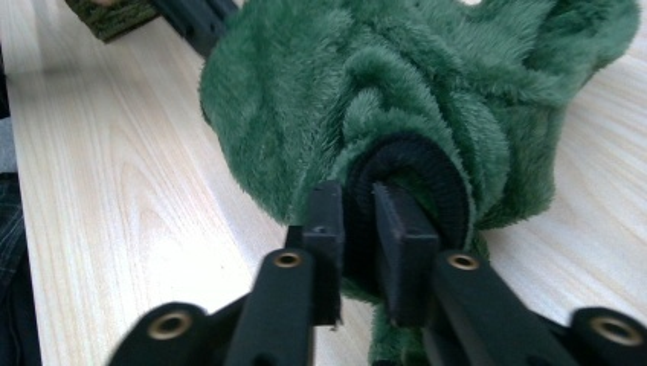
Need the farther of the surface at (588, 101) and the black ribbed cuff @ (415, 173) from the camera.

It would be the surface at (588, 101).

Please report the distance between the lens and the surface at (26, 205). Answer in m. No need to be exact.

Approximately 0.21 m.

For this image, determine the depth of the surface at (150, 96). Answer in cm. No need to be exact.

Maybe 24 cm.

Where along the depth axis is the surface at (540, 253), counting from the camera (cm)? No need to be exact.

Estimated at 14 cm.

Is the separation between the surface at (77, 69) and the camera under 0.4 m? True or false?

true

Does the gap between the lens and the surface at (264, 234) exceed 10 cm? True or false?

true

